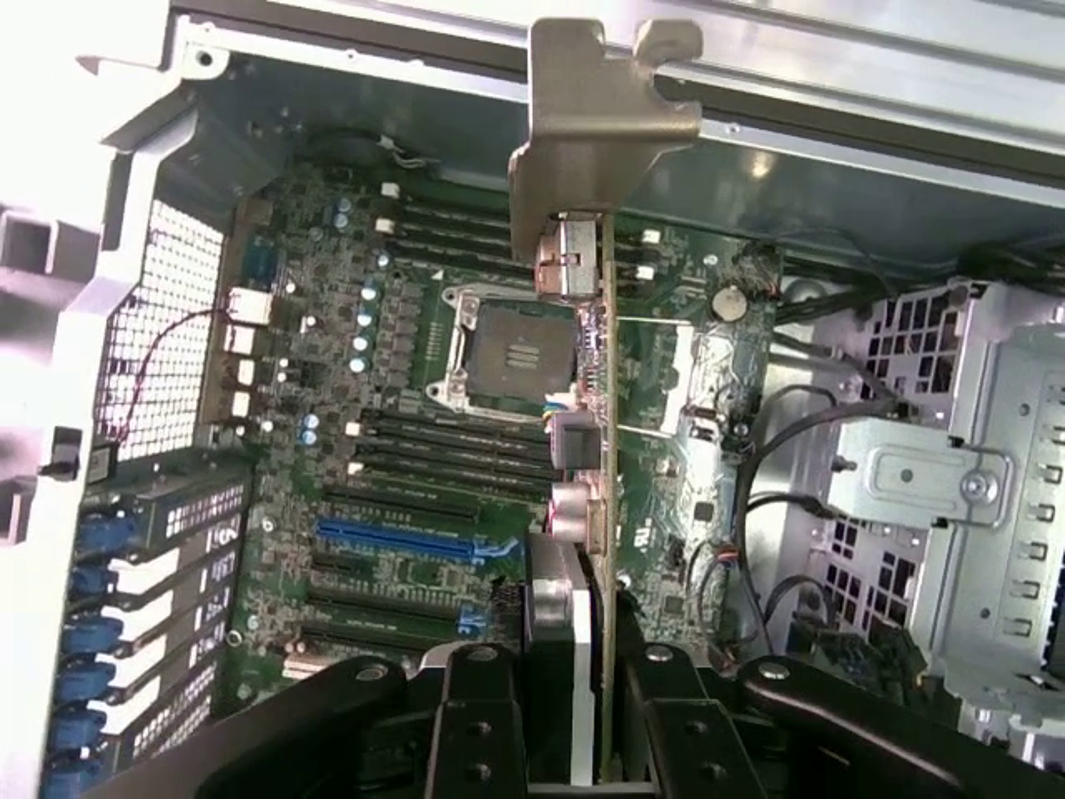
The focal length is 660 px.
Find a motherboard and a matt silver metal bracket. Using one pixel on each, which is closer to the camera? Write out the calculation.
Motherboard: at (408, 378), depth ≈ 37.6 cm
Matt silver metal bracket: at (904, 475), depth ≈ 30.8 cm
Depths: 30.8 < 37.6
Answer: matt silver metal bracket
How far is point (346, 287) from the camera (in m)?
0.38
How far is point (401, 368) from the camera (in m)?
0.37
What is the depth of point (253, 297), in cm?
34.5
